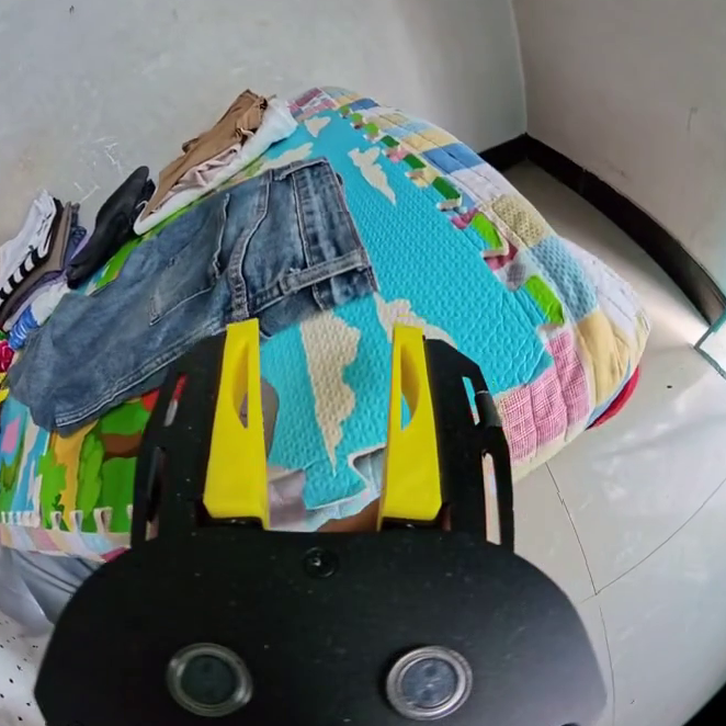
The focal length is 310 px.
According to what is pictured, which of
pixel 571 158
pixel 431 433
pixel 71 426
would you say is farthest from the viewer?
pixel 571 158

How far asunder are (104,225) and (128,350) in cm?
59.9

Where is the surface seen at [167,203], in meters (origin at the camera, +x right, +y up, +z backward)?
(-0.449, 0.362, -0.555)

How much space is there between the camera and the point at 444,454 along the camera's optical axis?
76mm

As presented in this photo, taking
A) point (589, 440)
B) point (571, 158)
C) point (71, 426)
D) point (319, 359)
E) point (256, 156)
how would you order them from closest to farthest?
point (319, 359) → point (71, 426) → point (256, 156) → point (589, 440) → point (571, 158)

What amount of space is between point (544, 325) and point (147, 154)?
1.135 meters

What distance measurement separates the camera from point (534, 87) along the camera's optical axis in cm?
90.1

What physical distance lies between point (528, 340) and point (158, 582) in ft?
0.777

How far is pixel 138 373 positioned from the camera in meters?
0.291

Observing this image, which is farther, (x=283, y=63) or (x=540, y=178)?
(x=540, y=178)

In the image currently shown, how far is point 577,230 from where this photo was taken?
102.9 centimetres

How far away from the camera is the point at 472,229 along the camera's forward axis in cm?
26.3

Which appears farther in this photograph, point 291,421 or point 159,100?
point 159,100

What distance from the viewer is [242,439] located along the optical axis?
72 mm

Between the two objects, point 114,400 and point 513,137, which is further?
point 513,137

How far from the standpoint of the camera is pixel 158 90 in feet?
1.770

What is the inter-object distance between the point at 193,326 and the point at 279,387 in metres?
0.119

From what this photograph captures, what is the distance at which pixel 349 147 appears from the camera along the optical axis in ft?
1.342

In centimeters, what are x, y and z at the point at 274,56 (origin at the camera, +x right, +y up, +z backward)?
(-23.4, 90.6, -60.0)

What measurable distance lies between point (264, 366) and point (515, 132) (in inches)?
64.46

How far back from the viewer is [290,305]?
25.5 centimetres

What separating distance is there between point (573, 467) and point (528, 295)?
74.7 cm

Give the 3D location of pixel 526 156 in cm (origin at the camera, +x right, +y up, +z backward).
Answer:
(89.6, 102.5, -126.3)
